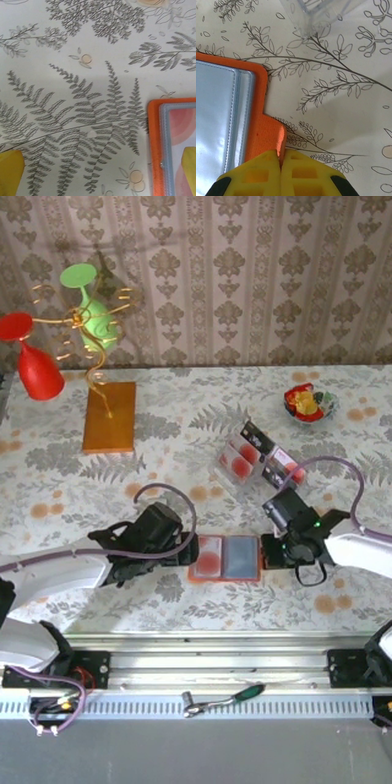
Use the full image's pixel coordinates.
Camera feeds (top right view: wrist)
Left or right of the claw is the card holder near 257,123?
Horizontally, the card holder near 257,123 is offset from the gripper to the left.
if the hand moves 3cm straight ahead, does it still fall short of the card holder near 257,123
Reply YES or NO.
NO
